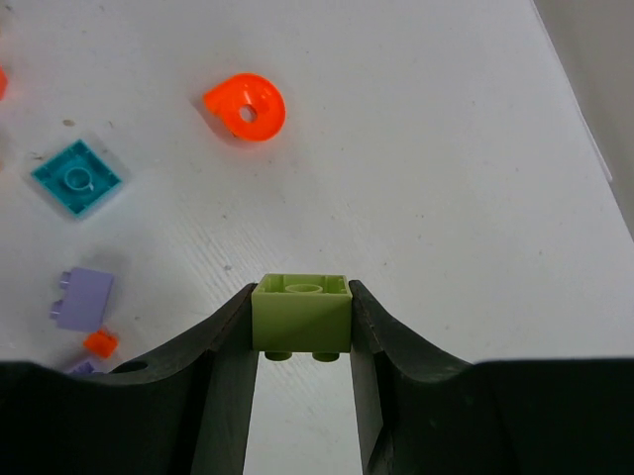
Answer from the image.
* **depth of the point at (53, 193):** 0.205 m
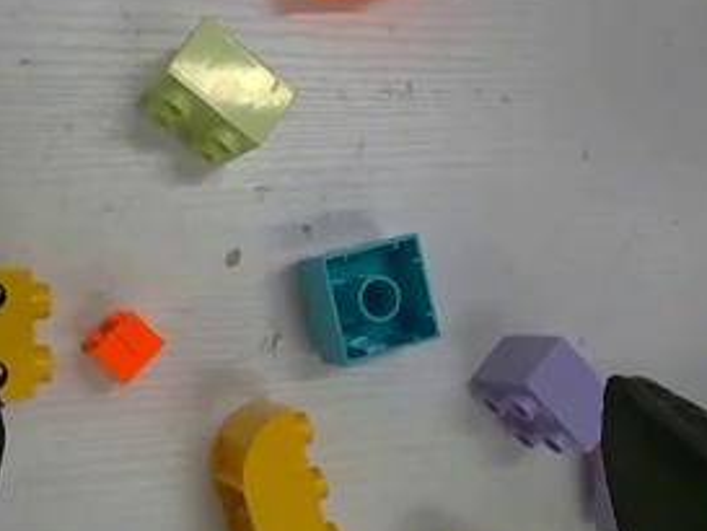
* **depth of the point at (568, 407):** 0.301 m
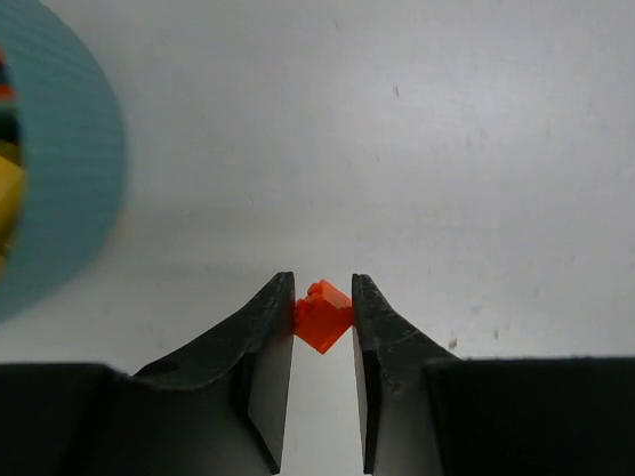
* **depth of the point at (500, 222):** 0.225 m
